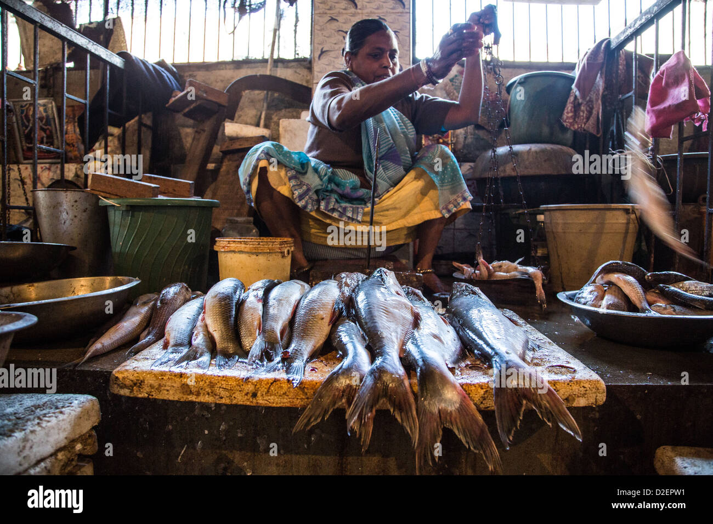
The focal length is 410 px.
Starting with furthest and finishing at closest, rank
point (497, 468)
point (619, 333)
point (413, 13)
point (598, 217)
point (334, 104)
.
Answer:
point (413, 13) > point (598, 217) > point (334, 104) > point (619, 333) > point (497, 468)

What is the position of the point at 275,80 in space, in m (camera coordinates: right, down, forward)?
(-1.26, -2.82, 6.30)

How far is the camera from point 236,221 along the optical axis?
4414 mm

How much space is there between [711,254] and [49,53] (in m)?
9.55

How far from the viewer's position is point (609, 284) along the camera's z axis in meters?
2.46

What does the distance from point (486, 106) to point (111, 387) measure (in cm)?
631

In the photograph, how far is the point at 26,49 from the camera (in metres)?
7.00

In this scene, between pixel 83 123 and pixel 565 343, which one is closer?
pixel 565 343

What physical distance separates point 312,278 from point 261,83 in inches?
169

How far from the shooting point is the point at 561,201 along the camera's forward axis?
550 cm

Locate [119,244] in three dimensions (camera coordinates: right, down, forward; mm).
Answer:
(-1856, -135, 3170)

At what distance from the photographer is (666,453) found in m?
1.69

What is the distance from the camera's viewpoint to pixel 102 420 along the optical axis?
181 cm

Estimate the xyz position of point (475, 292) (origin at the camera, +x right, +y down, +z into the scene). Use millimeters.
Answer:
(737, 189, 2514)

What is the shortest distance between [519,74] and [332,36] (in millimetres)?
3286

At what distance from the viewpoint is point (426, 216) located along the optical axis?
376 cm

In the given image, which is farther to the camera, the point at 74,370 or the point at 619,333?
the point at 619,333

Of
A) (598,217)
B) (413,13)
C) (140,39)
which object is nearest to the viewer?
(598,217)

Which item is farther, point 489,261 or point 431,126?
point 489,261

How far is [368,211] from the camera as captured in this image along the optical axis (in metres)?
3.66

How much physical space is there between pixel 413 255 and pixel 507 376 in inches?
139

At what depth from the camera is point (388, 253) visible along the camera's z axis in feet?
14.1

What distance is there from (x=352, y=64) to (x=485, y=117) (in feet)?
11.1
